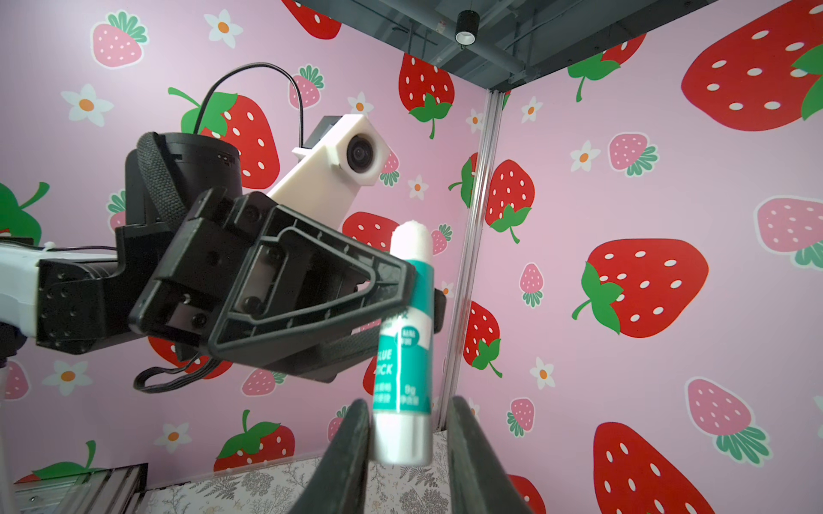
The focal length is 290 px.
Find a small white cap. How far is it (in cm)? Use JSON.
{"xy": [401, 432], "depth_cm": 8.7}
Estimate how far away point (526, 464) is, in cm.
66.2
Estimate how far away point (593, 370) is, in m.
0.559
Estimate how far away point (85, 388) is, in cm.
54.3
